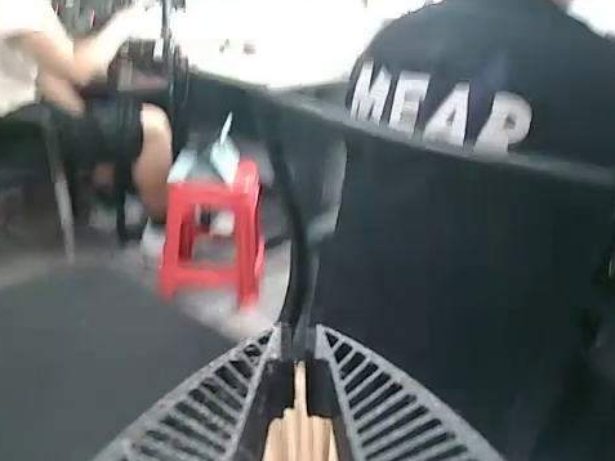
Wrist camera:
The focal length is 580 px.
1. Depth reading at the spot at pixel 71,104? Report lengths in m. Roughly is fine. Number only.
1.7
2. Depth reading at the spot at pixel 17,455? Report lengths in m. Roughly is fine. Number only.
0.4
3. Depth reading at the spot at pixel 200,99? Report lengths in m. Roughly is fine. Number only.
1.9
